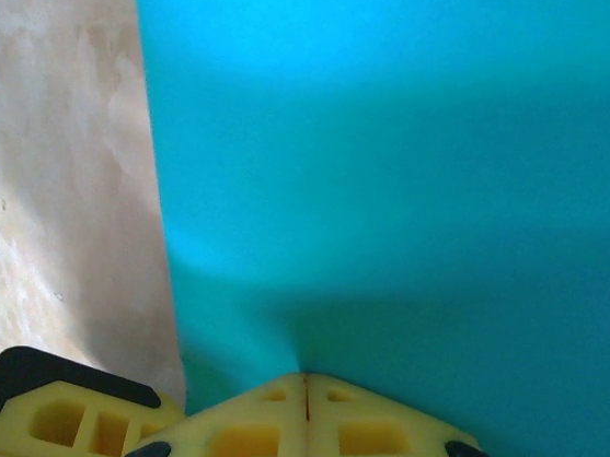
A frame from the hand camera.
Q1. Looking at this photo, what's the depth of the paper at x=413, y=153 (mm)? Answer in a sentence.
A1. The camera depth at the paper at x=413, y=153 is 72 millimetres.

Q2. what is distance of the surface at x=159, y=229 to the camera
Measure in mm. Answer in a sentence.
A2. The surface at x=159, y=229 sits 120 millimetres from the camera.

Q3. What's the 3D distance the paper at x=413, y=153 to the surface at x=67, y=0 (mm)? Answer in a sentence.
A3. The 3D distance between the paper at x=413, y=153 and the surface at x=67, y=0 comes to 121 millimetres.

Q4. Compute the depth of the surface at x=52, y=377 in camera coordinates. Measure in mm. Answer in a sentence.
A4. Along the camera's viewing axis, the surface at x=52, y=377 is 102 millimetres out.

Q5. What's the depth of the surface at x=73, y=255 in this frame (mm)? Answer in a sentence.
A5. The surface at x=73, y=255 has a depth from the camera of 156 millimetres.

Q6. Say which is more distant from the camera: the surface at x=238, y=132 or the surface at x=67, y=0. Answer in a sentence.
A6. Between the surface at x=238, y=132 and the surface at x=67, y=0, the object deeper in the scene is the surface at x=67, y=0.

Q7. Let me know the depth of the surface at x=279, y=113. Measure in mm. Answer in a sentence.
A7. The distance between the lens and the surface at x=279, y=113 is 85 millimetres.

